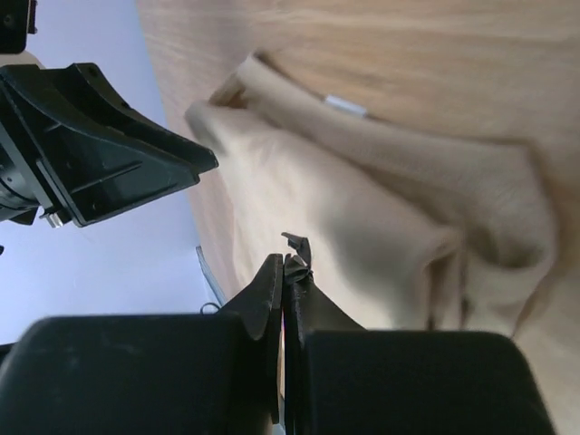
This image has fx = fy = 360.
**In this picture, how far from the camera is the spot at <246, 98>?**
248mm

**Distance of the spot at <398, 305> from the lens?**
145mm

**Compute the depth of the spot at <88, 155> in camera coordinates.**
223mm

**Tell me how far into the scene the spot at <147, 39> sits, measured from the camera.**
553mm

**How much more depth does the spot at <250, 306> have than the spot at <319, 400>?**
57mm

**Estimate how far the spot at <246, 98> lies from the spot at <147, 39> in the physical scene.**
411mm

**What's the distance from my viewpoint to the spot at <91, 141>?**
219mm

